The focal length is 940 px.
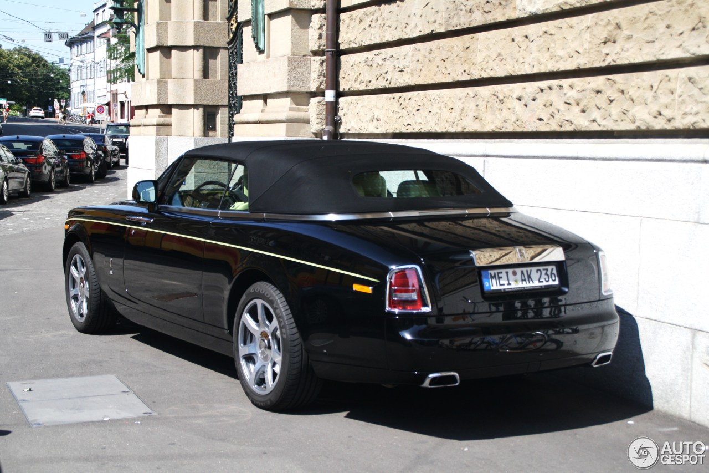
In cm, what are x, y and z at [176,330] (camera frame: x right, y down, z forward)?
(-119, 63, 629)

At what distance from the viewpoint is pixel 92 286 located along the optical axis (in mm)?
7316

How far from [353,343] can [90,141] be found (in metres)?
27.7

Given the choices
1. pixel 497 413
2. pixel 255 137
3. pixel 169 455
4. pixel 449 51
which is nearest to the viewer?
pixel 169 455

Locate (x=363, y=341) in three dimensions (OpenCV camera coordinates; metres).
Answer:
(0.04, 0.52, 4.69)

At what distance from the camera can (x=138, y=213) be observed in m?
6.87

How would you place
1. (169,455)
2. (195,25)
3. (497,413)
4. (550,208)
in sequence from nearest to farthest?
(169,455), (497,413), (550,208), (195,25)

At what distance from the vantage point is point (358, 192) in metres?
5.45

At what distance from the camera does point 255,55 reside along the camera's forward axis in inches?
475

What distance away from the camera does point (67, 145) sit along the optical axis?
29219 millimetres

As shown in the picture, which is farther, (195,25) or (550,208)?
(195,25)

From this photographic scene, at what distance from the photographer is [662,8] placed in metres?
6.02

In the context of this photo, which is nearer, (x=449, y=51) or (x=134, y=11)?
(x=449, y=51)

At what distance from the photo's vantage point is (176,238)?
6.18m

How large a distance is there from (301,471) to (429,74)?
5108 mm

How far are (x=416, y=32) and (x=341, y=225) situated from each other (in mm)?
4208

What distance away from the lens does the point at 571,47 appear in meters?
6.85

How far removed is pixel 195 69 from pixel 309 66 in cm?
543

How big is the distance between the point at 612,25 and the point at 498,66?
1376 millimetres

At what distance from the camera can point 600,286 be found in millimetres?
5145

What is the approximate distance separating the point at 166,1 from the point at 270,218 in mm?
11577

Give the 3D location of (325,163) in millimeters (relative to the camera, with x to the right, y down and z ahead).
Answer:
(-172, -436, 5652)

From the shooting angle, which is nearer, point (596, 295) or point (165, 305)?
point (596, 295)
